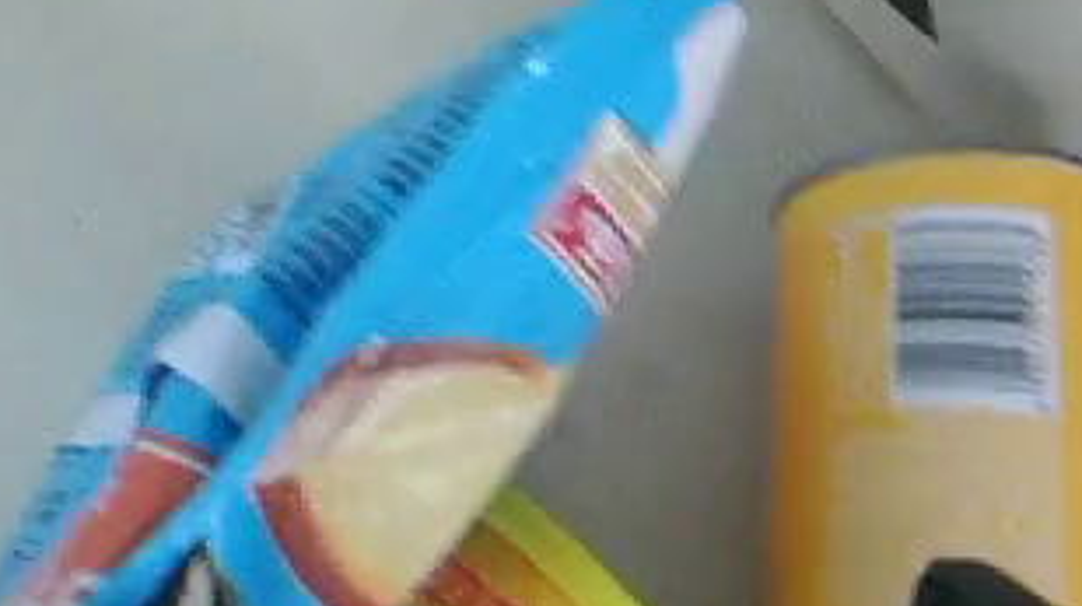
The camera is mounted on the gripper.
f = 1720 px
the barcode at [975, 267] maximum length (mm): 34
